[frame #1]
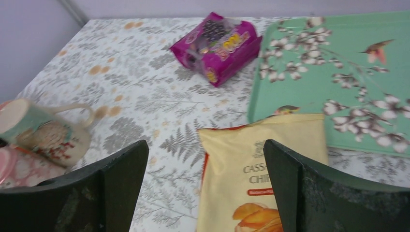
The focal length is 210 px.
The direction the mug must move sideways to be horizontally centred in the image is right.
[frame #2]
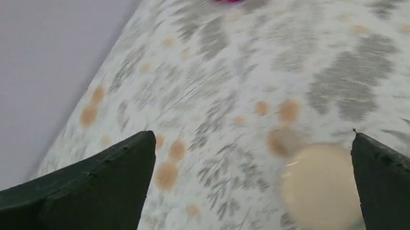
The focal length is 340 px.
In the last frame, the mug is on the right.
